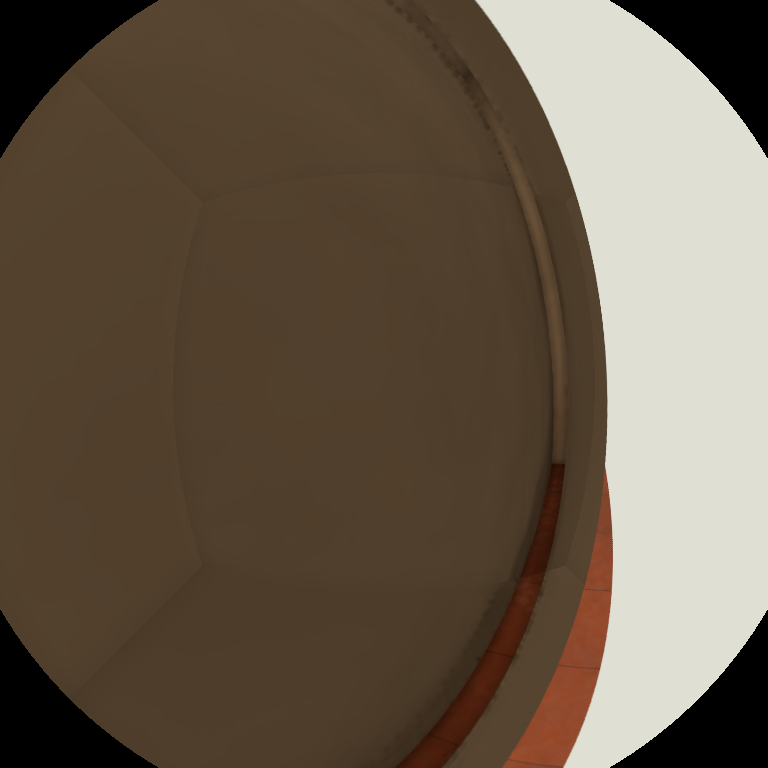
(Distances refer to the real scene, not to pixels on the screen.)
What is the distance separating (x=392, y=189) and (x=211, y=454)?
0.209 metres

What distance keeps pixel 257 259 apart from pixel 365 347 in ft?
0.236

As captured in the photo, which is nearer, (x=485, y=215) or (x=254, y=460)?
(x=254, y=460)

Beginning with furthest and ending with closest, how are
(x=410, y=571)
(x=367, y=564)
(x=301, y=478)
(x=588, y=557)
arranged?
(x=410, y=571), (x=367, y=564), (x=301, y=478), (x=588, y=557)

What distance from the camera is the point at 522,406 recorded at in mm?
503

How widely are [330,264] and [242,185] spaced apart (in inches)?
2.36

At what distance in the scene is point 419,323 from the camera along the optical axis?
187 millimetres

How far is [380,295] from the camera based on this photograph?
154 millimetres

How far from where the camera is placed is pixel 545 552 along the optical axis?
86.0 cm

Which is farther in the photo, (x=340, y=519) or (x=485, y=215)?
(x=485, y=215)

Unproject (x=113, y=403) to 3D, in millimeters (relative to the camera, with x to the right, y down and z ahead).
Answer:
(-83, 6, 52)

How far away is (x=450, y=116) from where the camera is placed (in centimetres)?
36.3

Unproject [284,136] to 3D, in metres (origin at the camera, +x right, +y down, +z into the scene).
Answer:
(-0.054, -0.135, 0.094)

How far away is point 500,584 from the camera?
46.5 centimetres

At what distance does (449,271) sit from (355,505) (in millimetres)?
216

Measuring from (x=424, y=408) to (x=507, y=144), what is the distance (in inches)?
84.16

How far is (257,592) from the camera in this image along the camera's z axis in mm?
82

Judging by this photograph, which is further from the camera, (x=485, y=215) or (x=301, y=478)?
(x=485, y=215)

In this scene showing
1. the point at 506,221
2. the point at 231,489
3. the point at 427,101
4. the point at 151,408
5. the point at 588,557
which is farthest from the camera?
the point at 506,221

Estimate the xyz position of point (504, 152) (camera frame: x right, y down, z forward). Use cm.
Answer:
(83.7, -160.8, 123.6)

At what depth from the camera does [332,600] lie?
0.113 metres

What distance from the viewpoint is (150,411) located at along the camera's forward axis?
62 mm

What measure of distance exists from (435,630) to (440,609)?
0.116 feet
